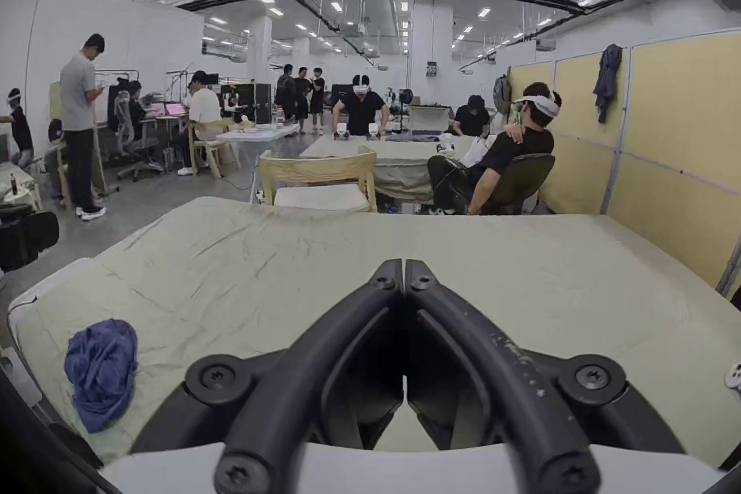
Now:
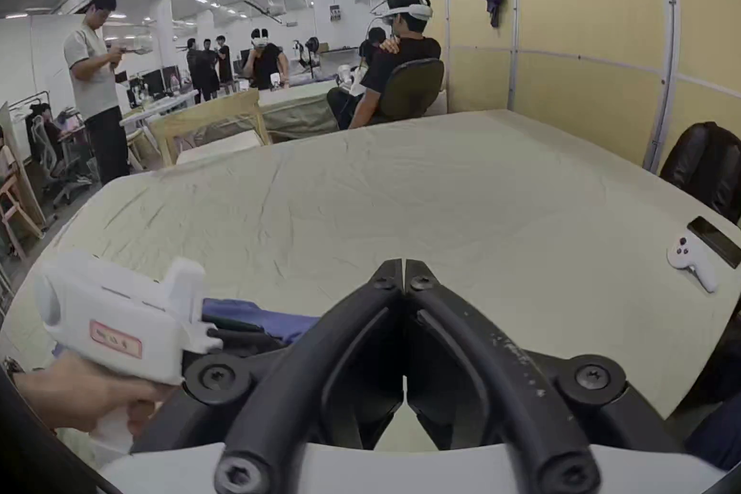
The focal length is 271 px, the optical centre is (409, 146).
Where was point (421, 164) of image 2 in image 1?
[543, 274]
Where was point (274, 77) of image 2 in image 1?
[372, 126]
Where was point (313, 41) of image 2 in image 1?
[407, 93]
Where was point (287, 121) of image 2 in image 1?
[385, 178]
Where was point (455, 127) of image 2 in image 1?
[566, 233]
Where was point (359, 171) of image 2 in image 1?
[487, 273]
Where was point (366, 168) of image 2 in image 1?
[492, 270]
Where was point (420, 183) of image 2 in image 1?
[546, 297]
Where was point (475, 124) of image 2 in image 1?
[583, 232]
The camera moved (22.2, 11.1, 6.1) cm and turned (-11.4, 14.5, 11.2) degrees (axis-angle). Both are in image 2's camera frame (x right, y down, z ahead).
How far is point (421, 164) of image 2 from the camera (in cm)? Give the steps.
Match in image 1: (543, 274)
Lens distortion: too large to triangulate
Depth by eye ≈ 74.7 cm
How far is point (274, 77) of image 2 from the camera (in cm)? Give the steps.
Match in image 1: (372, 126)
Lens distortion: too large to triangulate
Depth by eye ≈ 258.5 cm
